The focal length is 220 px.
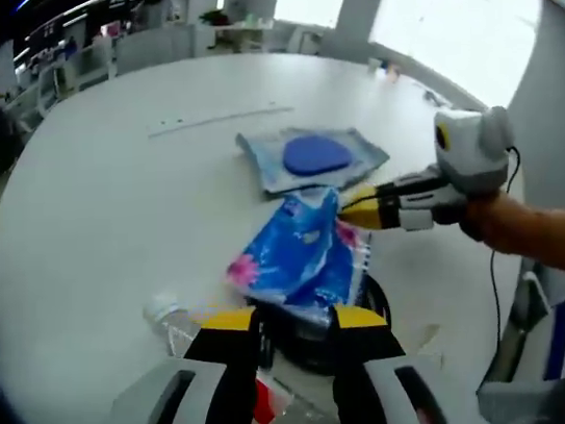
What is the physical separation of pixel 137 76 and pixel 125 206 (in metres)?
0.65

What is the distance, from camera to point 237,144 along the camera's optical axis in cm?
29.1

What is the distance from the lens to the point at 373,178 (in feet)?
1.05

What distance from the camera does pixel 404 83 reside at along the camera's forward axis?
1026 millimetres

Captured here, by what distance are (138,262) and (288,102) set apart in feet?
1.40

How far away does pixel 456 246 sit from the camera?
259 millimetres

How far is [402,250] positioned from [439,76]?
231.6cm

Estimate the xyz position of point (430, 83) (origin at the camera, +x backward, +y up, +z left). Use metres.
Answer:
(-1.589, 1.306, -1.486)

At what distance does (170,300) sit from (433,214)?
227mm

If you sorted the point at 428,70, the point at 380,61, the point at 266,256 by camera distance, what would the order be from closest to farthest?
the point at 266,256, the point at 380,61, the point at 428,70

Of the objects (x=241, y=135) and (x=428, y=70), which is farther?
(x=428, y=70)

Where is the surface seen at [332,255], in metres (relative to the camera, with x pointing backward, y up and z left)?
(-0.190, -0.039, -0.044)

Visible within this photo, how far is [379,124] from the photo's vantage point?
1.533 feet

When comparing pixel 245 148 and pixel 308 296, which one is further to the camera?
pixel 245 148

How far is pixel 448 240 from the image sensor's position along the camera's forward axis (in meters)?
0.26

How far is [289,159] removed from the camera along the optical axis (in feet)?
0.96

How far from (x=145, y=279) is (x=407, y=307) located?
0.27m

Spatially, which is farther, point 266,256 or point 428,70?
point 428,70

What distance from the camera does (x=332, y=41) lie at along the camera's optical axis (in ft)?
7.61

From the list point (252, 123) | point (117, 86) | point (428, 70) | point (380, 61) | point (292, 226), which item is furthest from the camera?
point (428, 70)

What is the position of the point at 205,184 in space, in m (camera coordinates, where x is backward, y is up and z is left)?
(-0.260, 0.033, 0.095)

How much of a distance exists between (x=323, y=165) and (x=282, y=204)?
93mm

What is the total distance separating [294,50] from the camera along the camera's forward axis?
2.30 meters
